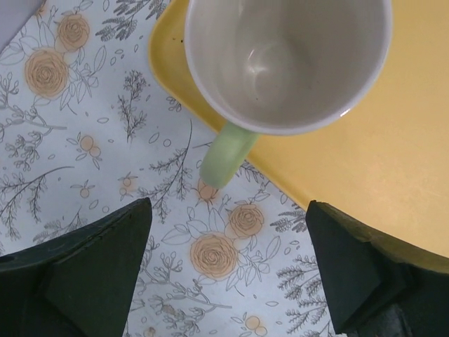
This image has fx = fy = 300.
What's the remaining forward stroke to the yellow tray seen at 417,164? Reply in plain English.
2.3 in ahead.
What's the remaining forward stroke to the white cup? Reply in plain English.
4.5 in ahead.
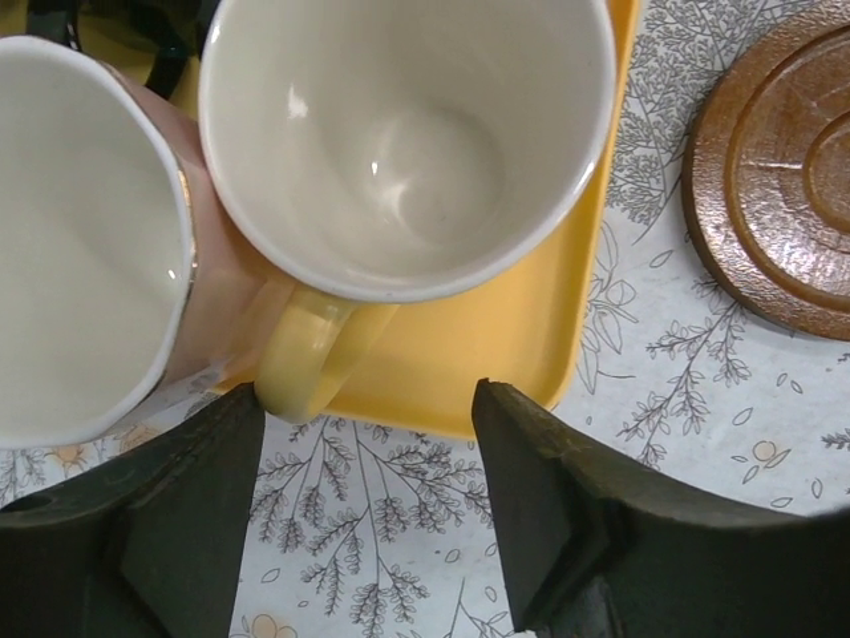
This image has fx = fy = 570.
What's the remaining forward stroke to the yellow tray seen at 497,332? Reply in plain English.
2.0 in ahead.
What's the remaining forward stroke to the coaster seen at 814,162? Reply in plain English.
3.0 in ahead.
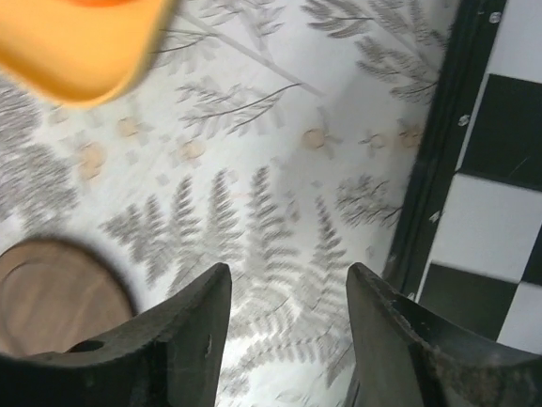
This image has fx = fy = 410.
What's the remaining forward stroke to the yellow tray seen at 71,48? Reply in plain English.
3.8 in ahead.
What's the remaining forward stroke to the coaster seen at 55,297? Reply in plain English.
0.9 in ahead.
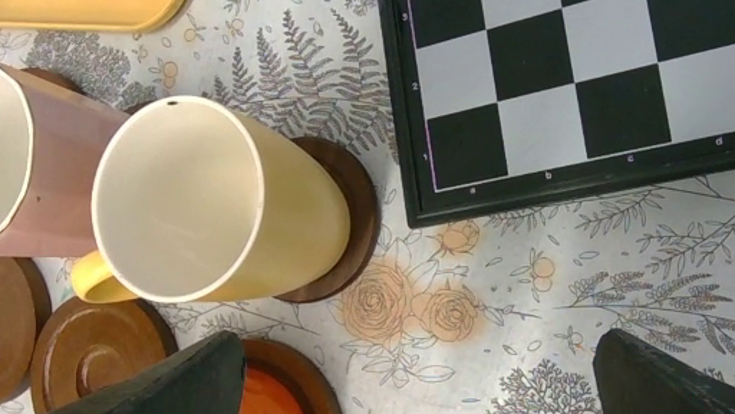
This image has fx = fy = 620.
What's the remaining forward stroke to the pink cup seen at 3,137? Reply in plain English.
5.8 in ahead.
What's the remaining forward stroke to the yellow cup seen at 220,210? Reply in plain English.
4.7 in ahead.
